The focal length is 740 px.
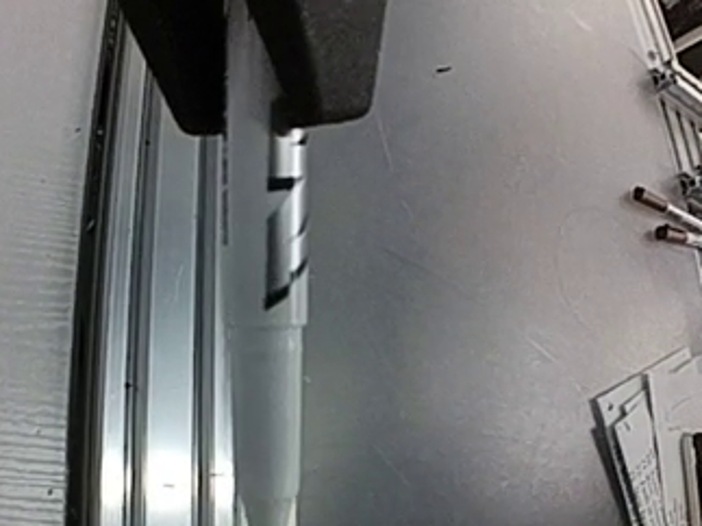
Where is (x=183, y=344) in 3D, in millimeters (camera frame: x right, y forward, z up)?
(-70, 304, -34)

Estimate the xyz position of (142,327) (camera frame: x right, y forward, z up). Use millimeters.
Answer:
(-87, 298, -26)

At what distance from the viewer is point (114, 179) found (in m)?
0.316

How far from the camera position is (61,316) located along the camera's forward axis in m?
0.288

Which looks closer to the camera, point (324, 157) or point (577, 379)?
point (324, 157)

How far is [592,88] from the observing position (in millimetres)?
597

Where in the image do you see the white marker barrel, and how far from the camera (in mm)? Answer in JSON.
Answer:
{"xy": [279, 301], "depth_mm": 83}

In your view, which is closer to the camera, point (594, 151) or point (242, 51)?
point (242, 51)

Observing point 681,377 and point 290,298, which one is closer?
point 290,298

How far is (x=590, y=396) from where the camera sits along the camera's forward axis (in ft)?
1.497

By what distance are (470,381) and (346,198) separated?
11.9 centimetres

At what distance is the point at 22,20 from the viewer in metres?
0.323

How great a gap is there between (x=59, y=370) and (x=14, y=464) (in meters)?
0.043

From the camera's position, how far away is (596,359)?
47.3cm

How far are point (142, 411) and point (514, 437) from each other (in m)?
0.215

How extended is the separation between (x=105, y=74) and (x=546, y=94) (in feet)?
1.112

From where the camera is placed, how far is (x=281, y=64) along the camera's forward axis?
8.0cm

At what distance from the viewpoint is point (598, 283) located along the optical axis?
1.646 feet
